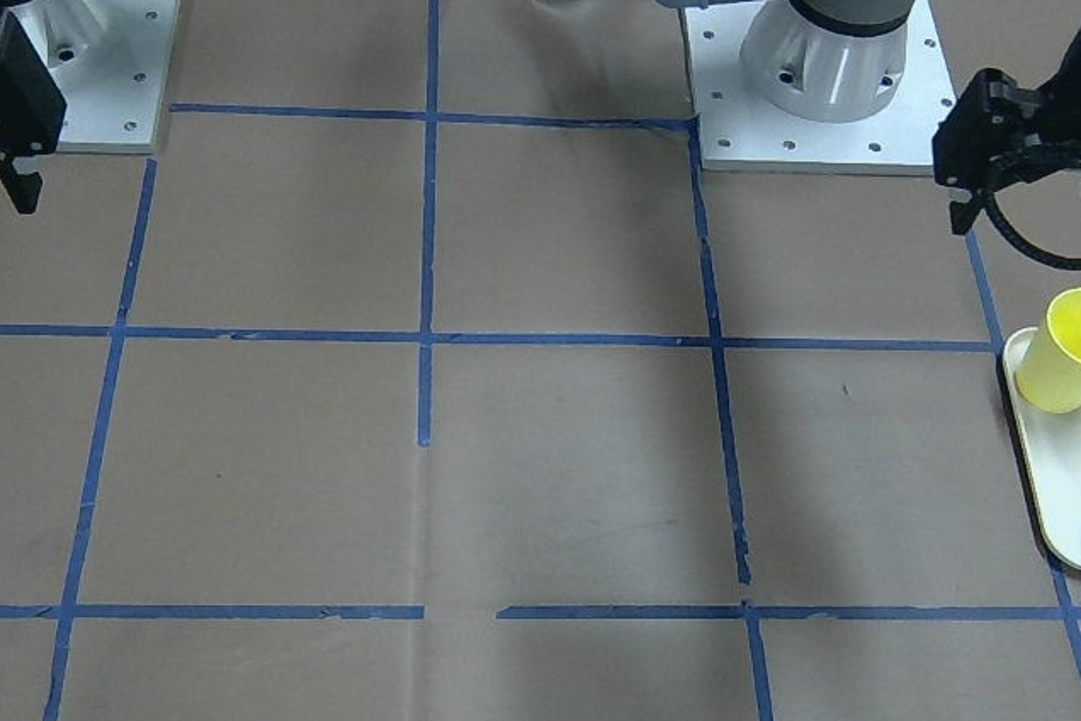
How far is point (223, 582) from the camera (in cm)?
86.1
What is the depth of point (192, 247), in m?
1.003
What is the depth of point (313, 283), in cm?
99.2
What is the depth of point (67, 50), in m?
1.052
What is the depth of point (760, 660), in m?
0.845
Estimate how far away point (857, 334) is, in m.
0.992
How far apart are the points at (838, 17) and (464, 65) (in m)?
0.343
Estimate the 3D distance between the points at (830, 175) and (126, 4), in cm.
68.2
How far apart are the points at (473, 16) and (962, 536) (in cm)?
67.0
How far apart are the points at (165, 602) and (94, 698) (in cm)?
8.0
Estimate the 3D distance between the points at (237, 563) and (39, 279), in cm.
31.7
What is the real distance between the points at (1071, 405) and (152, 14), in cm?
89.5
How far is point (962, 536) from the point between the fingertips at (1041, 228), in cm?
32.2
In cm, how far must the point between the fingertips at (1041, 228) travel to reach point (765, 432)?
32.5
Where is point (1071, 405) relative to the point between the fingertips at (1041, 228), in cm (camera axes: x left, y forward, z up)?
-15.8, 30.2, -8.9
